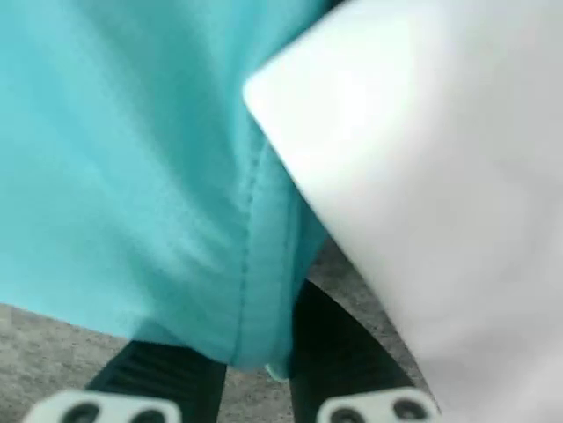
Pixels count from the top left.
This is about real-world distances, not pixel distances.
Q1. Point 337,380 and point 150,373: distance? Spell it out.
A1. four centimetres

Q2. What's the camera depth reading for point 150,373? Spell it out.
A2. eight centimetres

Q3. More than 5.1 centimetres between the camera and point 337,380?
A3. yes

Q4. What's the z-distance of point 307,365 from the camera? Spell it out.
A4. nine centimetres

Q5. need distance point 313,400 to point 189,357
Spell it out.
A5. three centimetres

